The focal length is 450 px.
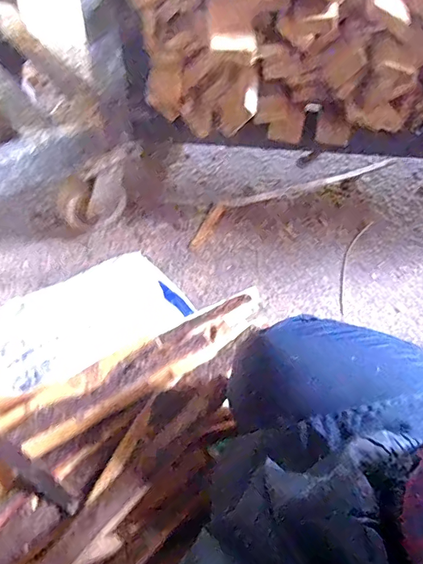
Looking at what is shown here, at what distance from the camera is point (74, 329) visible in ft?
2.235

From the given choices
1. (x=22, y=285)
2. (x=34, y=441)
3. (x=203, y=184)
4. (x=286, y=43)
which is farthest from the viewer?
(x=203, y=184)

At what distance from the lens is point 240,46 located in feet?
1.848

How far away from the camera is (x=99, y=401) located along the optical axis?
0.498 m

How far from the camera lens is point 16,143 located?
672 mm

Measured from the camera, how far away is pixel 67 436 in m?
0.479

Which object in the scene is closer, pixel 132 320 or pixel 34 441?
pixel 34 441

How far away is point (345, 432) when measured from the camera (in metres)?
0.349

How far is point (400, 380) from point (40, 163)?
57.3 cm

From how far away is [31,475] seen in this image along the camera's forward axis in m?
0.458

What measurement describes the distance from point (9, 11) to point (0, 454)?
0.811 metres

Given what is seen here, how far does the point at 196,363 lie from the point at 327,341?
253 mm

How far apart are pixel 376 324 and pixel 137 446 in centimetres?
46.4

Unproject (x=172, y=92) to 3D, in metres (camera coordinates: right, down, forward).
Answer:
(-0.064, -0.309, 0.755)

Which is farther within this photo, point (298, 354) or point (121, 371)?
point (121, 371)

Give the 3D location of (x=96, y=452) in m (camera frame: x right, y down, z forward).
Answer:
(-0.126, 0.188, 0.477)

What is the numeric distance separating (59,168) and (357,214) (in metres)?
0.563

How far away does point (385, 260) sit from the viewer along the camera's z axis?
836 mm

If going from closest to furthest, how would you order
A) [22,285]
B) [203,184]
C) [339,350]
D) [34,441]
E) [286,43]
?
[339,350] < [34,441] < [286,43] < [22,285] < [203,184]

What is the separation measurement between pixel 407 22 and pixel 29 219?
69.4 centimetres

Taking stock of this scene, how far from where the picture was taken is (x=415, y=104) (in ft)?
2.521

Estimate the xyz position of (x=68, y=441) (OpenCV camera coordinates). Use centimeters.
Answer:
(-15.7, 17.6, 47.8)

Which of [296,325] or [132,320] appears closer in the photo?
[296,325]
